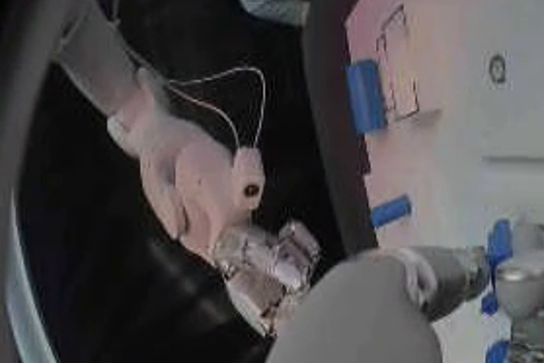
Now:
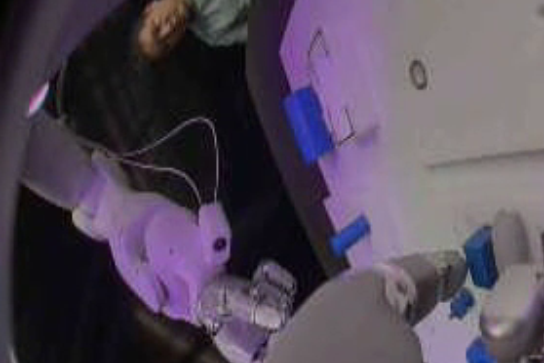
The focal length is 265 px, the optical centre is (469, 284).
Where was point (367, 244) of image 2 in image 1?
[404, 225]
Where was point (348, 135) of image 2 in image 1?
[410, 112]
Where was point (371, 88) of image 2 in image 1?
[442, 73]
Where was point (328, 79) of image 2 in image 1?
[397, 56]
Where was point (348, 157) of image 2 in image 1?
[399, 136]
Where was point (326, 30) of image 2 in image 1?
[407, 8]
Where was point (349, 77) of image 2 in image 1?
[423, 57]
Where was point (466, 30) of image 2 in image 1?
out of view
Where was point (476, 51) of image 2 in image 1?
out of view
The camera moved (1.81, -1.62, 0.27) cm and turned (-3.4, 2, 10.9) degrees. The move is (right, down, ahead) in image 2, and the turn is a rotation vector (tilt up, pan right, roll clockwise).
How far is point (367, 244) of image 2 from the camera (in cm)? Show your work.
Same point in image 1: (404, 225)
Lens distortion: too large to triangulate
Depth: about 27.9 cm
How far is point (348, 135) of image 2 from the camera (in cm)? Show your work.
Same point in image 1: (410, 112)
Lens distortion: too large to triangulate
Depth: about 16.6 cm
